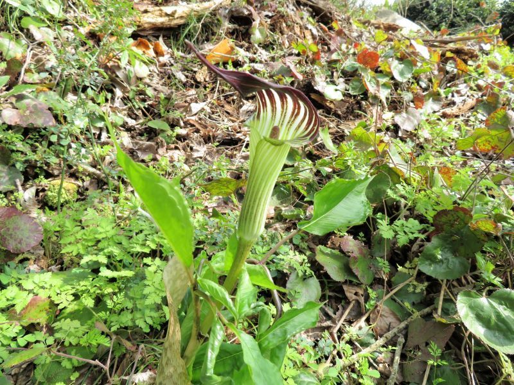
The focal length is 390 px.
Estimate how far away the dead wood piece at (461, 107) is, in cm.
87.2
